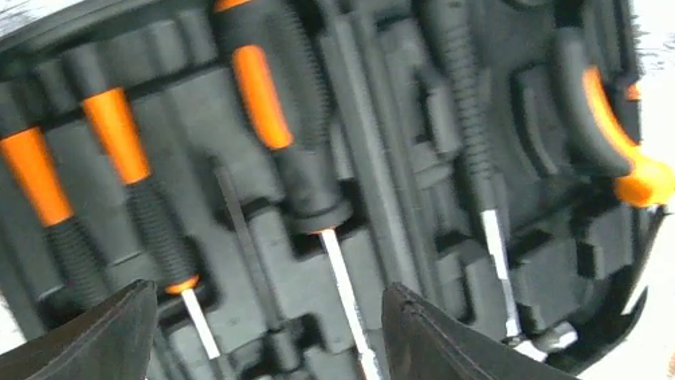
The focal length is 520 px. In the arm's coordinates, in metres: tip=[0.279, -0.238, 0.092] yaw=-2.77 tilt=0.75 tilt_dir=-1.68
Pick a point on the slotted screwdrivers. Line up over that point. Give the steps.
Slotted screwdrivers: pixel (265, 100)
Where the gripper would land: (211, 244)
Gap right in the image ≈ 0.019 m
Gap up in the image ≈ 0.054 m
Image right, in the arm's axes = (cos(yaw), sin(yaw)) = (cos(-2.77), sin(-2.77)) = (-0.932, -0.363)
Image up, in the arm's axes = (-sin(yaw), cos(yaw)) = (0.363, -0.932)
Move = gap right · image right + gap up · image up = 0.019 · (-0.932, -0.363) + 0.054 · (0.363, -0.932) = (0.002, -0.057) m
New position = tip + move = (0.279, -0.238) + (0.002, -0.057) = (0.281, -0.295) m
Length of the move = √(0.002² + (-0.057)²) = 0.057 m
Lined up before the move (within 0.02 m)? 0.057 ≥ 0.02, so no
